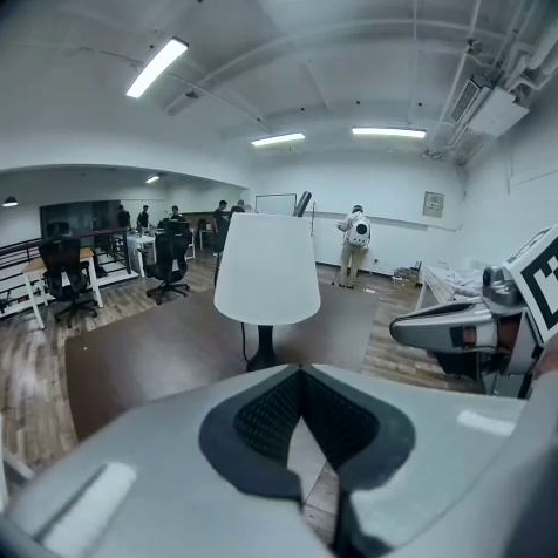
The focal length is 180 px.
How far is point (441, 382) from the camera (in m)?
1.113
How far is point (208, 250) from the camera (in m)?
5.358
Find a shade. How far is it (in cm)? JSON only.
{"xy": [267, 285], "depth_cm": 26.3}
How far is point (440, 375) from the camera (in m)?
1.189
